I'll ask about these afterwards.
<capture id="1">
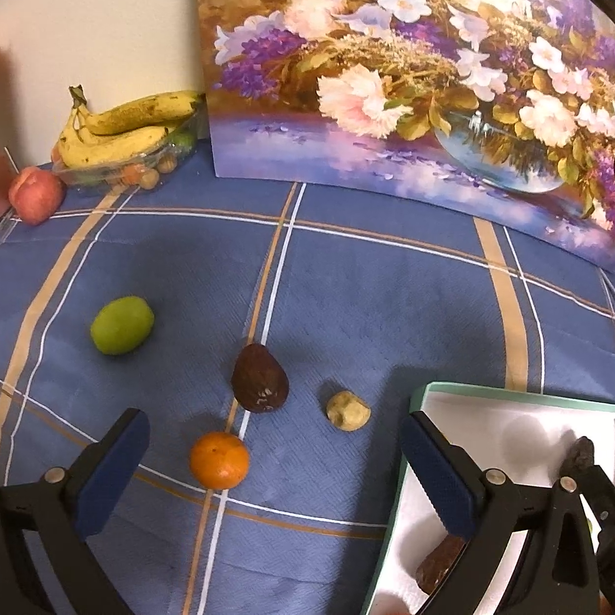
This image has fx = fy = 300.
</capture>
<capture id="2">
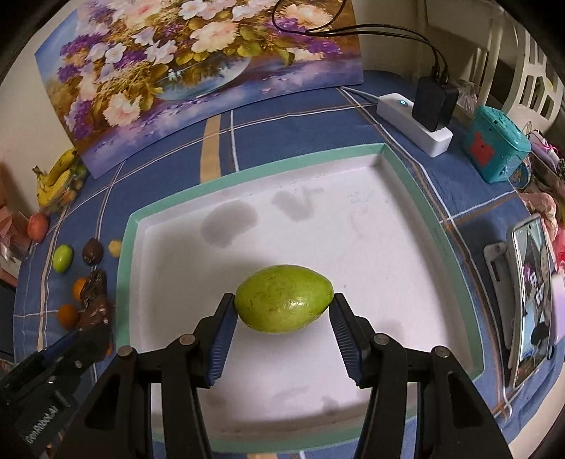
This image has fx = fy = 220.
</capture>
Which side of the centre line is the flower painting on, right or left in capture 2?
Left.
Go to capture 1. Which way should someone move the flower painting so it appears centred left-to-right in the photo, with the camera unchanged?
Left.
